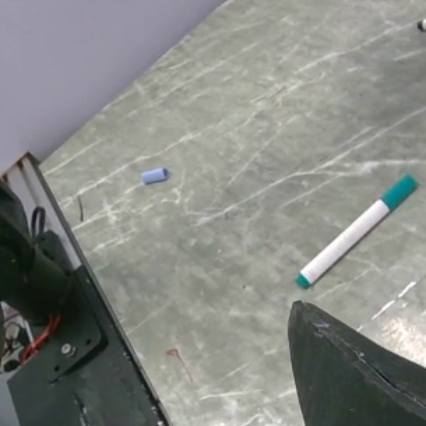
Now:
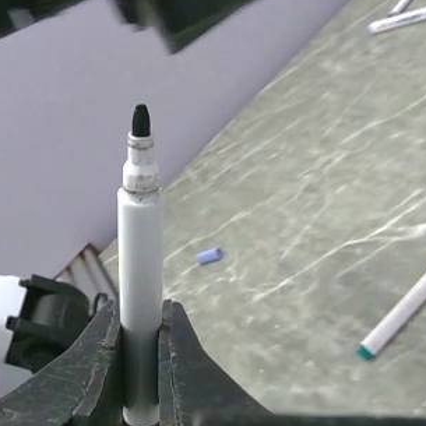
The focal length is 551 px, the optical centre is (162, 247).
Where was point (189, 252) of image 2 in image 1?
[134, 169]
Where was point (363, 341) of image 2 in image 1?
[302, 270]
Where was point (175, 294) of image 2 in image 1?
[117, 211]
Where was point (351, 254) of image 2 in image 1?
[297, 186]
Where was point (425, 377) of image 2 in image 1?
[356, 308]
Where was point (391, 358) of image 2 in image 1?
[327, 288]
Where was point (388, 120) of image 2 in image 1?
[346, 53]
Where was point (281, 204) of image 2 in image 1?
[231, 129]
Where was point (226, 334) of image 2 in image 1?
[169, 255]
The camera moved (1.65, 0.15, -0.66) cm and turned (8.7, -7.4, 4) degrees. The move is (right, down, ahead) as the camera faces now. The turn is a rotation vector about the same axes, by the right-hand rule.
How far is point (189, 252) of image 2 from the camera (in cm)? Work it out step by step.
Match in image 1: (134, 169)
Lens distortion: small
Without the rotation = (134, 169) rotated by (-8.7, 7.4, -4) degrees = (203, 253)
Disparity in x = 203 - 189 = 14 px
Pixels from centre = 203 - 162 = 41 px
Depth = (focal length * move right - pixels from centre * move ahead) / disparity = (551 * 1.65 - 41 * (-0.66)) / 14 = (909.15 - (-27.06)) / 14 = 936.21 / 14 = 66.9 cm
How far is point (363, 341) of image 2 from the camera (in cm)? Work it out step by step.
Match in image 1: (302, 270)
Lens distortion: small
Without the rotation = (302, 270) rotated by (-8.7, 7.4, -4) degrees = (388, 345)
Disparity in x = 388 - 363 = 25 px
Pixels from centre = 388 - 162 = 226 px
Depth = (focal length * move right - pixels from centre * move ahead) / disparity = (551 * 1.65 - 226 * (-0.66)) / 25 = (909.15 - (-149.16)) / 25 = 1058.31 / 25 = 42.3 cm
